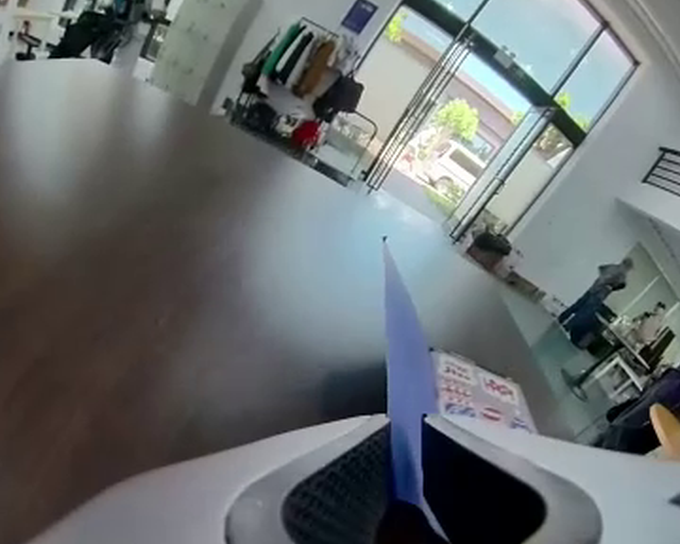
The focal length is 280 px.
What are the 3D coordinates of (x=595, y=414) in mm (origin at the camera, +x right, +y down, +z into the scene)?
(2605, 1537, 2039)

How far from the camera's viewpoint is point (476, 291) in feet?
1.747

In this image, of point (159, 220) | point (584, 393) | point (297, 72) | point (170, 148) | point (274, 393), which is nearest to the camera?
point (274, 393)

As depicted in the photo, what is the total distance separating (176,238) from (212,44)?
4132mm

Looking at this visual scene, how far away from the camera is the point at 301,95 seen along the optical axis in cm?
322.3

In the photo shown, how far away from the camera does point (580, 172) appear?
340.8 centimetres

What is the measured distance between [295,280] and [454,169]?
451.5 cm

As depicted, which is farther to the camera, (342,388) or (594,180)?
(594,180)

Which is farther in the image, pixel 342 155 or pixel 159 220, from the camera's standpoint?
pixel 342 155

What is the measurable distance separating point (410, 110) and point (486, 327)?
4131 mm

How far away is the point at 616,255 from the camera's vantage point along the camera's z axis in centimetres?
384.5

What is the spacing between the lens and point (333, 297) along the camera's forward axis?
31.8 cm

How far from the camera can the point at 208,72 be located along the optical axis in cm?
316.3

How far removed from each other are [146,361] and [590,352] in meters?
5.907

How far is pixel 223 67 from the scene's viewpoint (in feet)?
10.950

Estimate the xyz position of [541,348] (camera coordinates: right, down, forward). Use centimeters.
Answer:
(226.9, 89.4, 268.3)

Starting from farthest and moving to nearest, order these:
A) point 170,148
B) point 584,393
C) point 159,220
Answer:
1. point 584,393
2. point 170,148
3. point 159,220

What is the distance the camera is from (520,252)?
405.1 centimetres

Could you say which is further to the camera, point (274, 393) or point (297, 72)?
point (297, 72)

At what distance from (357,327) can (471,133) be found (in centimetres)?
456.0

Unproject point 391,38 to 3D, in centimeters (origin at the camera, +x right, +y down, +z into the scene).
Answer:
(55.7, -321.1, 327.0)

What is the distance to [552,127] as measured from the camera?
11.269ft

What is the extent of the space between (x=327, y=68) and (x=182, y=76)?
6.171ft
